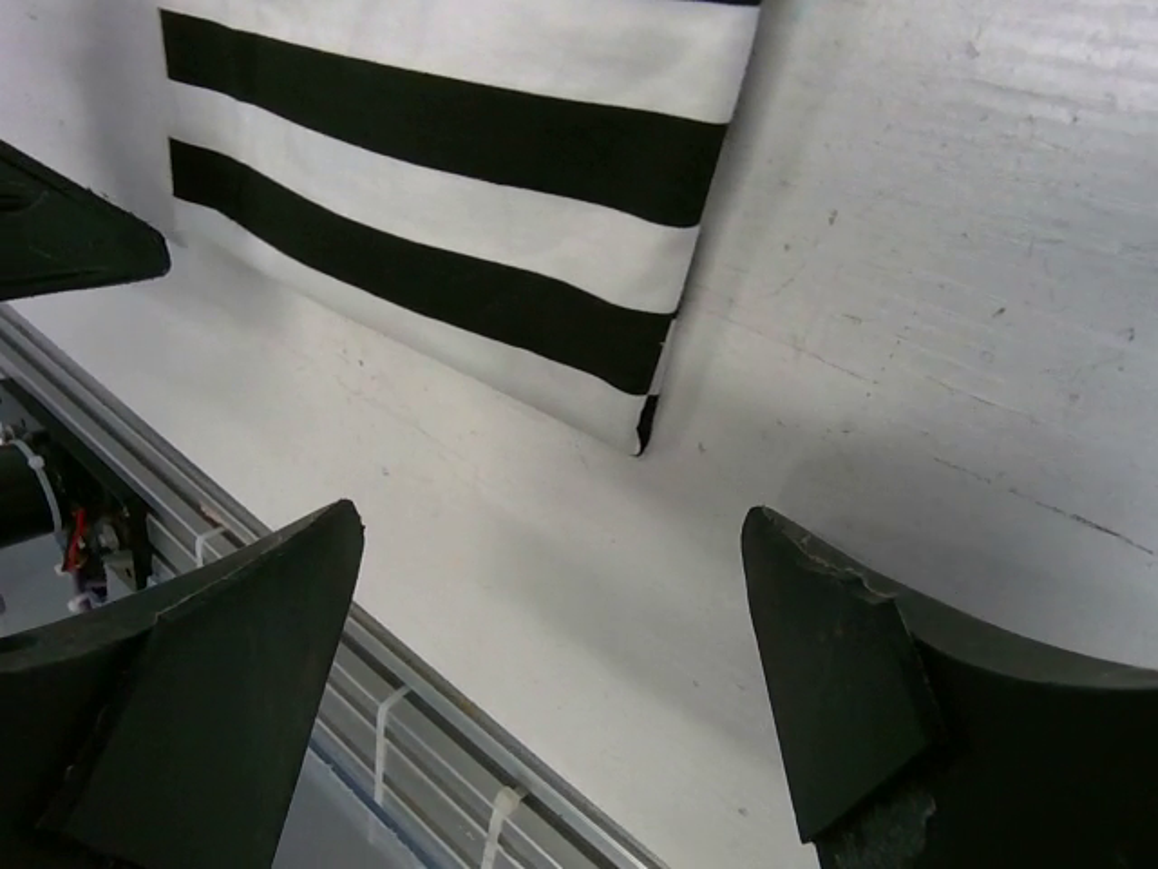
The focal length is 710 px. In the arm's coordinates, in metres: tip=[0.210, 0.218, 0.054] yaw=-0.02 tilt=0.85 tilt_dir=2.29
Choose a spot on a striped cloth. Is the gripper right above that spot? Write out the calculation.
Striped cloth: at (476, 176)
Spot straight below the gripper: (651, 474)
Error right in the picture ≈ -0.041 m
Error up in the picture ≈ 0.071 m
Picture right, in the arm's axes = (cos(yaw), sin(yaw)) = (cos(-0.02), sin(-0.02)) = (1.000, -0.020)
Picture up, in the arm's axes = (-sin(yaw), cos(yaw)) = (0.020, 1.000)
Move = error right * picture right + error up * picture up = -0.041 * (1.000, -0.020) + 0.071 * (0.020, 1.000) = (-0.040, 0.072) m
New position = tip + move = (0.210, 0.218) + (-0.040, 0.072) = (0.170, 0.290) m
Length of the move = sqrt((-0.040)^2 + 0.072^2) = 0.082 m
Lined up (within 0.02 m)? 0.082 >= 0.02, so no
